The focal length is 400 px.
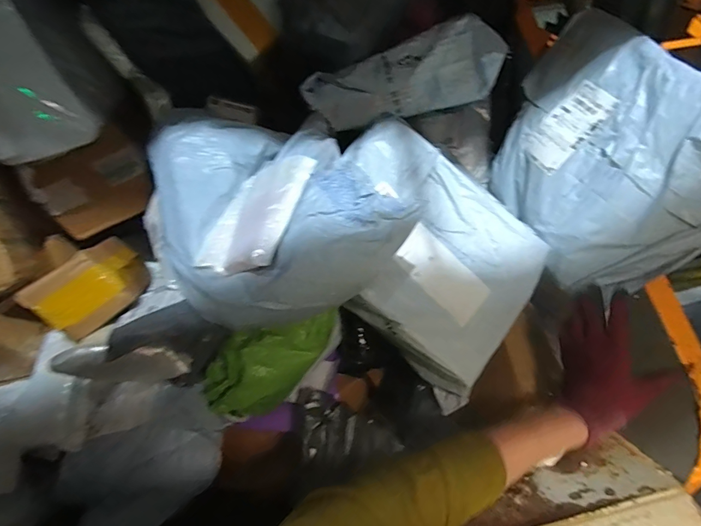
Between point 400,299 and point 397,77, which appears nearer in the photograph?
point 400,299

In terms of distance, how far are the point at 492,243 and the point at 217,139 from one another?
0.400m

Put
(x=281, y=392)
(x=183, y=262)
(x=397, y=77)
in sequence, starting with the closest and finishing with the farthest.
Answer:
(x=183, y=262), (x=281, y=392), (x=397, y=77)

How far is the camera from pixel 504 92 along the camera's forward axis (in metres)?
0.733

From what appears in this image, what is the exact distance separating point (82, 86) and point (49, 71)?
2.10 inches

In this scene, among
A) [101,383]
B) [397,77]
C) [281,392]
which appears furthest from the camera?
[397,77]

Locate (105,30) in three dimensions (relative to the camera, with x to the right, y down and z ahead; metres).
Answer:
(-0.389, -0.370, 0.661)

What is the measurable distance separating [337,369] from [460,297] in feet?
0.711

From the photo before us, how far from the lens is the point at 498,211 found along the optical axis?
0.560 m

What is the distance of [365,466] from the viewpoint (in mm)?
410

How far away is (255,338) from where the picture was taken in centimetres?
48.8

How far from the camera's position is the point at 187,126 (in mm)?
536

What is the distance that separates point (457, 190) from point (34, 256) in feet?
2.027

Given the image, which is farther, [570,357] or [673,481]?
[673,481]

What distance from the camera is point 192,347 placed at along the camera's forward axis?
54.1 centimetres

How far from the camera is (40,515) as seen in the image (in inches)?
25.41

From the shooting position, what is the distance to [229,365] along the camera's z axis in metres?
0.507

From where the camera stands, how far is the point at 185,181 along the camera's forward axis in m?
0.505

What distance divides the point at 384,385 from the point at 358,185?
0.395 meters

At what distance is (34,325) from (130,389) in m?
0.171

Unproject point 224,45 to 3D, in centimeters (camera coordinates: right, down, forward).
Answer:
(-21.5, -37.4, 70.1)

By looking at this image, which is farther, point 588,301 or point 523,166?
point 523,166

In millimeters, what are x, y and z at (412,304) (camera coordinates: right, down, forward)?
(78, 52, 495)
